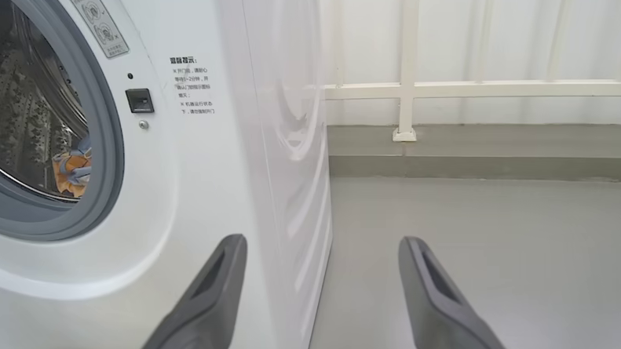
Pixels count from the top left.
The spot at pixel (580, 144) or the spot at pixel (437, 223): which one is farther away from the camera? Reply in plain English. The spot at pixel (580, 144), I'd say.
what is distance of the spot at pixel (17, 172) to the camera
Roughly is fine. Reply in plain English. The spot at pixel (17, 172) sits about 53 centimeters away.
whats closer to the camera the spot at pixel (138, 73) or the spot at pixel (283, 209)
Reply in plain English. The spot at pixel (138, 73) is the nearer one.
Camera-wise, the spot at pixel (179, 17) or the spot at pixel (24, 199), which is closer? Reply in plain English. Pretty sure it's the spot at pixel (179, 17).
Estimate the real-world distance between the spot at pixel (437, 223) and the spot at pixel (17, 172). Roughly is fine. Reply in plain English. About 84 centimeters, straight-line.
